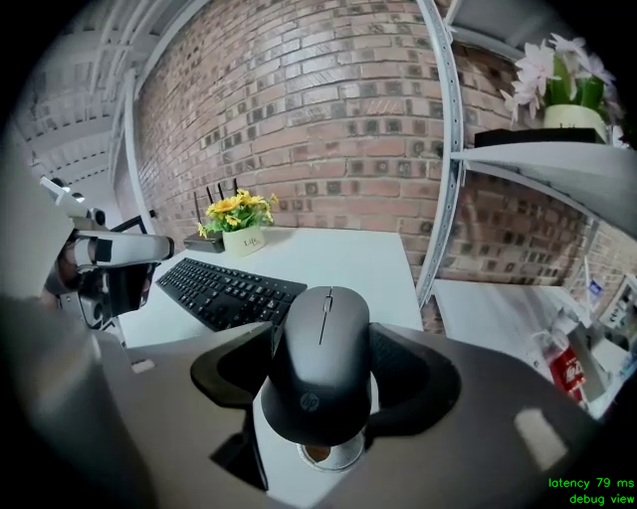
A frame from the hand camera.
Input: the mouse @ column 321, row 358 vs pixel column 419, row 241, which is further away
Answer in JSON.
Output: {"value": "pixel column 419, row 241"}
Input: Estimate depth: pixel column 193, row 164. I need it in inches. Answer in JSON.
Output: {"value_in": 24.4}
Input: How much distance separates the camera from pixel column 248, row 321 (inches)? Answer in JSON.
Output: {"value_in": 7.3}
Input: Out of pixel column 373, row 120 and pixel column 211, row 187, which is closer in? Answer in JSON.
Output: {"value": "pixel column 373, row 120"}
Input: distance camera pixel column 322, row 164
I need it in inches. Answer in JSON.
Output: {"value_in": 17.5}
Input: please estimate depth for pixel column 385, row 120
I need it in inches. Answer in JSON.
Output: {"value_in": 12.7}
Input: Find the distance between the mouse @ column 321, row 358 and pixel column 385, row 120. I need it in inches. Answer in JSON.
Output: {"value_in": 20.7}
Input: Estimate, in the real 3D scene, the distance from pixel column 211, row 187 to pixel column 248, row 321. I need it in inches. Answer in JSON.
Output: {"value_in": 30.8}
